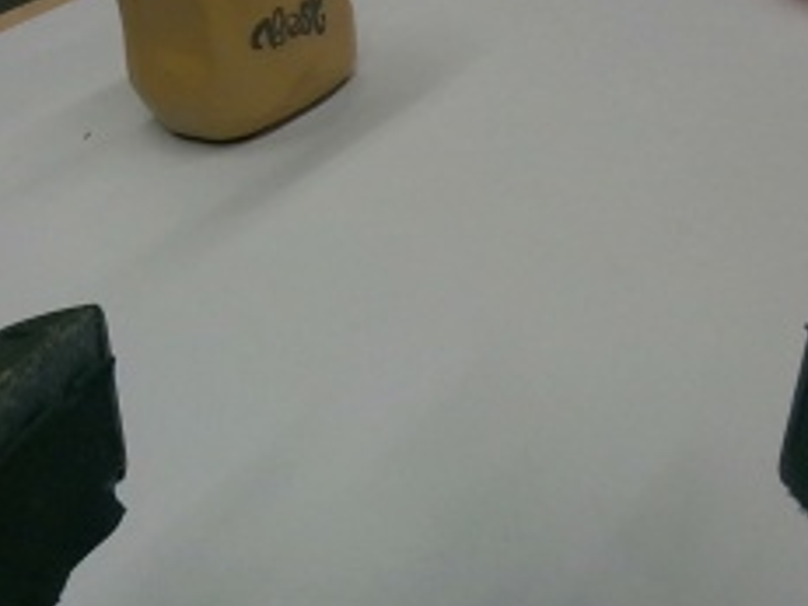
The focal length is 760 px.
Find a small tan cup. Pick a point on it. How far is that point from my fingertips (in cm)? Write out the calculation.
Where the fingertips would meet: pixel (435, 341), depth ≈ 10.8 cm
Small tan cup: pixel (239, 19), depth ≈ 23.9 cm
Ahead = object depth - fingertip depth = 23.9 - 10.8 = 13.1 cm
Right of the fingertips ≈ -5.6 cm
Down from the fingertips ≈ -10.8 cm
Straight-line distance = √(ahead² + right² + down²) = √(13.1² + (-5.6)² + (-10.8)²) = 17.9 cm
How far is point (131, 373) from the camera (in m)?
0.189
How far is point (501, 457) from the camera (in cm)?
15.7
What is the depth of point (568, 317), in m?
0.184
